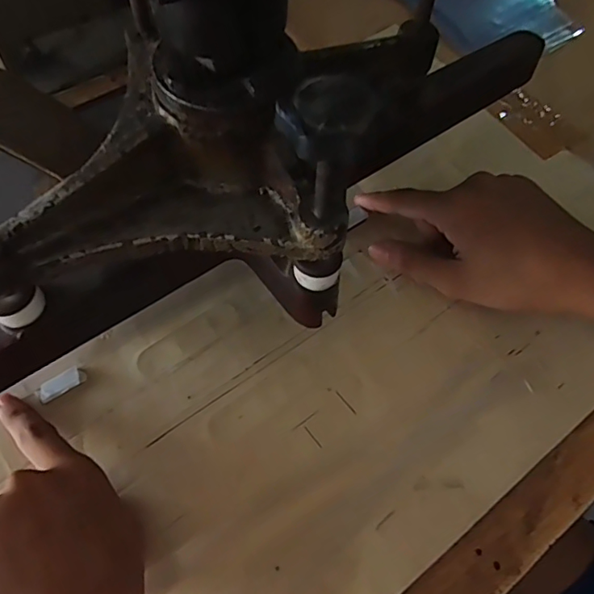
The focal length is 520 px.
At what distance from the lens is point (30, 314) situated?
0.770 ft

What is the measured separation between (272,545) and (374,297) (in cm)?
16.0

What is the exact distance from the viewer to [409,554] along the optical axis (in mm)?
260

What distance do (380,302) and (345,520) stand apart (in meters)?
0.13

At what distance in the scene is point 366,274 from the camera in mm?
344

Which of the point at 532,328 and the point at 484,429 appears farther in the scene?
the point at 532,328

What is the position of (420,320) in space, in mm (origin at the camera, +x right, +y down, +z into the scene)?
(79, 15, 330)

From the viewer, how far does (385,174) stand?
14.65 inches

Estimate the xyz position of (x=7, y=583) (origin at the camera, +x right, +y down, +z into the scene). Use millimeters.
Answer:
(-104, 103, 187)

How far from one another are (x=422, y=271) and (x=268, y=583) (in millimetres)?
196

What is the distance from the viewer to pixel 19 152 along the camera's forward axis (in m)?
0.25

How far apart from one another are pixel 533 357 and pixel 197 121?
0.780ft

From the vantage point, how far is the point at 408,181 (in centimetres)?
37.3

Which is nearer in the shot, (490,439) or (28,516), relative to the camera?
(28,516)

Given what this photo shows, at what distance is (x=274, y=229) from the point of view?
0.722 ft

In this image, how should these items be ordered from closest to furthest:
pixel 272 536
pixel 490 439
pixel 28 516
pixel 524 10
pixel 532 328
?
pixel 28 516 → pixel 272 536 → pixel 490 439 → pixel 532 328 → pixel 524 10

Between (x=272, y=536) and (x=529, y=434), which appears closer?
(x=272, y=536)

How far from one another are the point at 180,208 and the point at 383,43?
0.14m

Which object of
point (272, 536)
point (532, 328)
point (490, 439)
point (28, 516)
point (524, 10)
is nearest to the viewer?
point (28, 516)

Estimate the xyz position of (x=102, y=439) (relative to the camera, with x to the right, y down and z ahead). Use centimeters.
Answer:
(-10.7, 7.8, 28.3)

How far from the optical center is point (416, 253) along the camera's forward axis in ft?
1.07

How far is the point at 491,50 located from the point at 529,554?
12.07 inches

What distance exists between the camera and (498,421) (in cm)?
29.4
